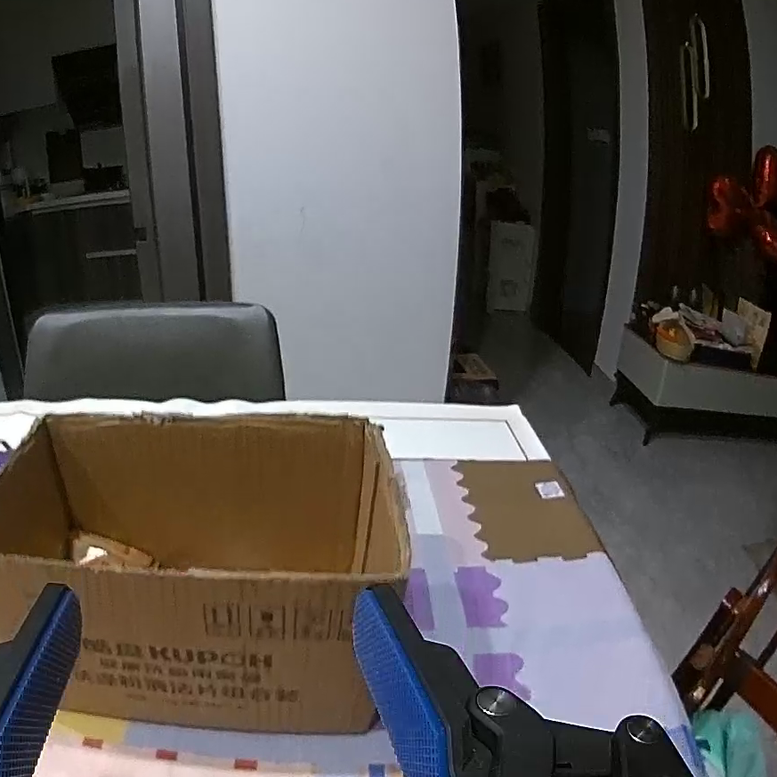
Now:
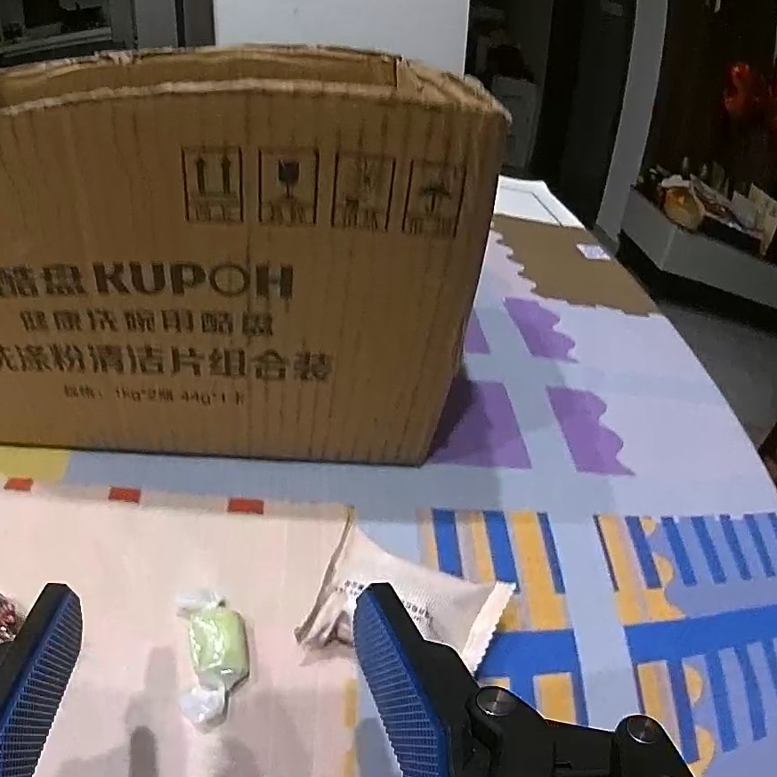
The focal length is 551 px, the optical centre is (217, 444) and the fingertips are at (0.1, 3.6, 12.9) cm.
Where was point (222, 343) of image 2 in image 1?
[229, 684]
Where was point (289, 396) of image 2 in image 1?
[272, 707]
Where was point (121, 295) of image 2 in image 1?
[166, 660]
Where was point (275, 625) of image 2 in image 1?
out of view
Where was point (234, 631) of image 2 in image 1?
out of view
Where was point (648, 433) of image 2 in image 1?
[560, 678]
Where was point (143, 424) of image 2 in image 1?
[179, 715]
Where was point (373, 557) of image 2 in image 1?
out of view
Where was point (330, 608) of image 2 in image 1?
out of view
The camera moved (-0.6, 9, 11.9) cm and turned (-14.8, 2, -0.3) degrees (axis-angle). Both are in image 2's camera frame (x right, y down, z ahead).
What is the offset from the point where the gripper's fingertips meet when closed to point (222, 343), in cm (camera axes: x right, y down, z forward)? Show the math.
Match in image 1: (229, 684)
Lens distortion: too large to triangulate
Depth: about 18.8 cm
Right of the camera = (x - centre x) * depth / focal length = (222 - 217) * 18.8 / 551 = 0.2 cm
Down from the camera = (y - centre y) * depth / focal length = (343 - 444) * 18.8 / 551 = -3.4 cm
From the fingertips = (right, down, depth) - fingertips = (0.2, -3.4, 18.8) - (0.1, 3.6, 12.9) = (0.1, -7.0, 5.9) cm
Between the fingers? no
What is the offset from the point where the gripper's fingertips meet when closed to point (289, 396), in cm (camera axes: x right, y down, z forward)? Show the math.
Match in image 1: (272, 707)
Lens distortion: too large to triangulate
Depth: about 20.3 cm
Right of the camera = (x - centre x) * depth / focal length = (289 - 217) * 20.3 / 551 = 2.7 cm
Down from the camera = (y - centre y) * depth / focal length = (396 - 444) * 20.3 / 551 = -1.8 cm
From the fingertips = (right, down, depth) - fingertips = (2.7, -1.8, 20.3) - (0.1, 3.6, 12.9) = (2.6, -5.4, 7.4) cm
Between the fingers? no
